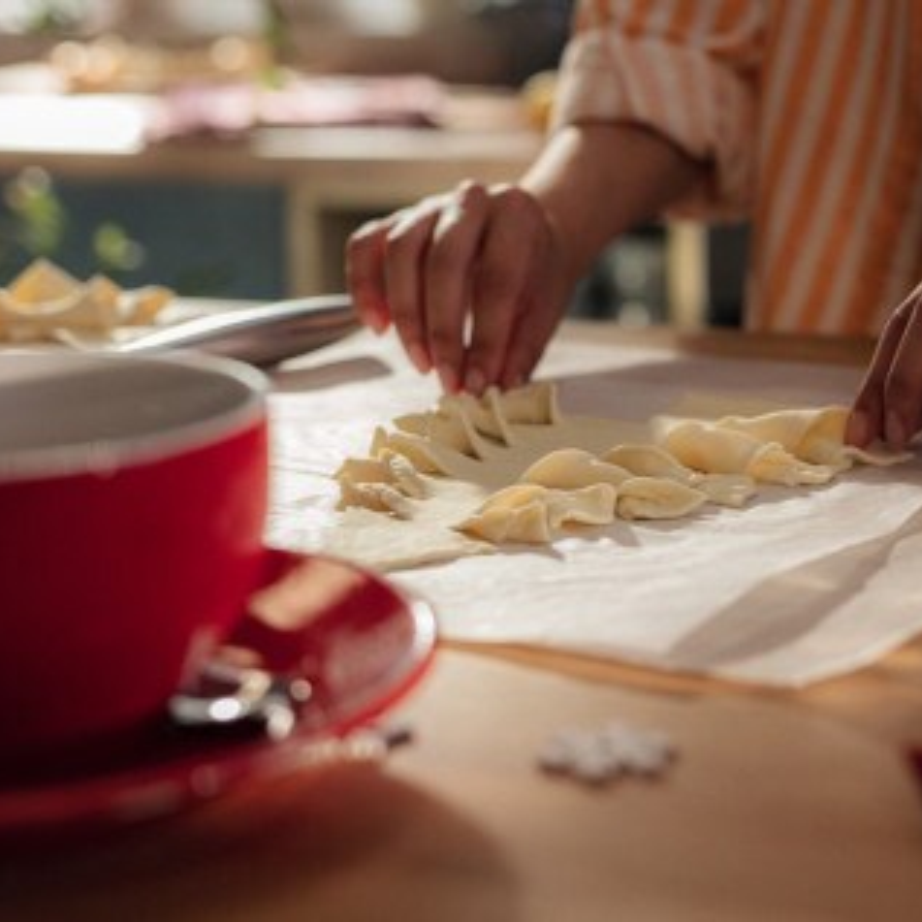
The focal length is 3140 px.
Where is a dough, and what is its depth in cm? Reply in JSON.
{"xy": [559, 472], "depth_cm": 128.9}
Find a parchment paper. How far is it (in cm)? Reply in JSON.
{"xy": [743, 556], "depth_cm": 119.6}
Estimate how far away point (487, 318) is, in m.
1.517
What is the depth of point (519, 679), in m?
1.072
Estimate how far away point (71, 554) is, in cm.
92.1
